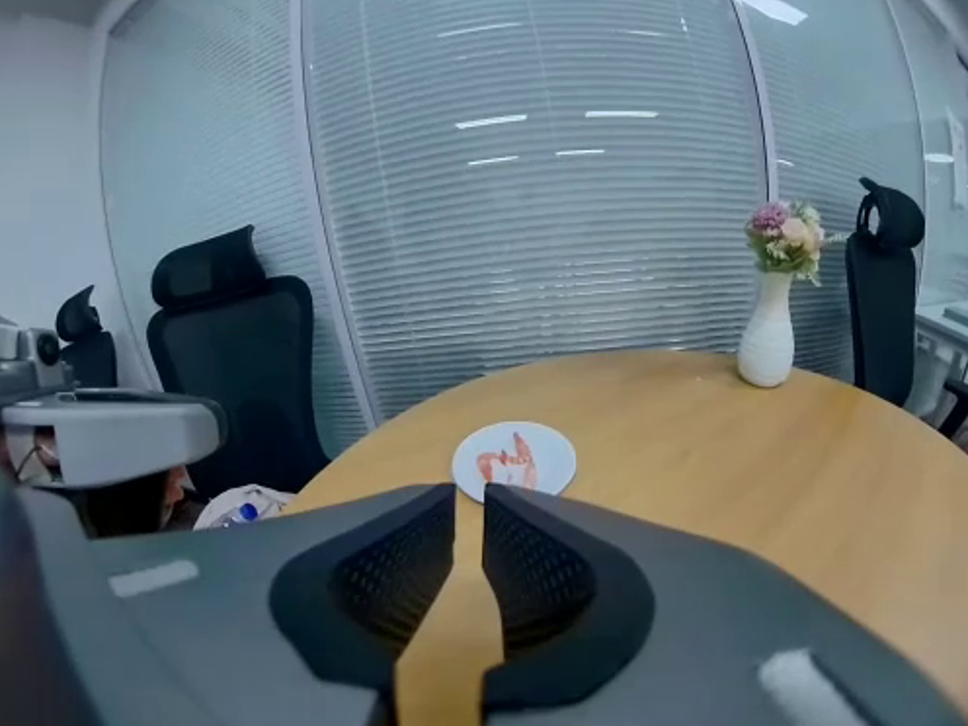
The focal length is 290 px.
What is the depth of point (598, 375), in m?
0.545
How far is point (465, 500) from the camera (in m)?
0.304
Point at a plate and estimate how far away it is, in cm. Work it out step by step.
Location: (516, 461)
Edges: (451, 466), (575, 453)
Size in the image = √((575 − 451)² + (466 − 453)²) = 125 px
Actual size ≈ 15.5 cm
Distance from the camera = focal length × actual size / size in the image = 290 × 15.5 / 125 = 36.0 cm
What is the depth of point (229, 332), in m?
0.593
